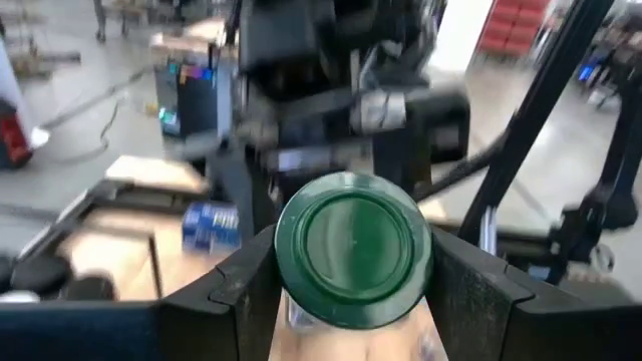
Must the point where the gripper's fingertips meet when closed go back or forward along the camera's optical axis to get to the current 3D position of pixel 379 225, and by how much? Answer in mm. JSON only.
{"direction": "back", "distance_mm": 24}

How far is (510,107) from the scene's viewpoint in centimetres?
380.9

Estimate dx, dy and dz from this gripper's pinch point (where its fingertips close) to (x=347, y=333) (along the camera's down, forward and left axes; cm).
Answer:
(19.9, 36.1, -2.5)

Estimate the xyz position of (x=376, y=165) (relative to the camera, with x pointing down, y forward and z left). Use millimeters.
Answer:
(-10, 191, -31)

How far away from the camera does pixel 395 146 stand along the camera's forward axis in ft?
0.61

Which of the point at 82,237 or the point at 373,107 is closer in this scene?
the point at 373,107

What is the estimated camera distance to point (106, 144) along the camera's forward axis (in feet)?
7.16

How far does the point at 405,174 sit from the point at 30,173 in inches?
92.91

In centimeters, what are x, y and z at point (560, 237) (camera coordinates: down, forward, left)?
(11.2, 66.7, -49.1)

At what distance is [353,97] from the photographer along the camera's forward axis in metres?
0.18

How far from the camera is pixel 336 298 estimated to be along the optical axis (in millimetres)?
81

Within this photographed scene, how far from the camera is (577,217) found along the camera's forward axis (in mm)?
633

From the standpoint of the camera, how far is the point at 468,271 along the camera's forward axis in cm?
7.2

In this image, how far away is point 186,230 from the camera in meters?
0.54

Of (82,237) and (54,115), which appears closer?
(82,237)

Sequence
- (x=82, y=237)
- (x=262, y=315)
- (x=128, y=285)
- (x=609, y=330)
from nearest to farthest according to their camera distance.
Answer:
(x=609, y=330) < (x=262, y=315) < (x=128, y=285) < (x=82, y=237)

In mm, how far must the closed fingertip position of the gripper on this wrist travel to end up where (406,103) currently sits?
95

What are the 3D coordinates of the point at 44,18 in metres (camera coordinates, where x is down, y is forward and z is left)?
(-2.002, 3.914, 3.386)

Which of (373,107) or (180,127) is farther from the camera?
(180,127)

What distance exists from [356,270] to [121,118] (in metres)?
2.94

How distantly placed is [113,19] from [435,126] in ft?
18.59

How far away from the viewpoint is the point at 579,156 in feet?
10.71

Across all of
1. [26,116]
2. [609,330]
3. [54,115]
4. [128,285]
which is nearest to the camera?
[609,330]

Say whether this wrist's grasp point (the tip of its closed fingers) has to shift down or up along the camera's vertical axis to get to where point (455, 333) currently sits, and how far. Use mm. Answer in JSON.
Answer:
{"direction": "down", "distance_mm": 17}

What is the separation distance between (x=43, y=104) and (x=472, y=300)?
3351mm

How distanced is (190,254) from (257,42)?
47.1 centimetres

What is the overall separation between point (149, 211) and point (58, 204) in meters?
1.46
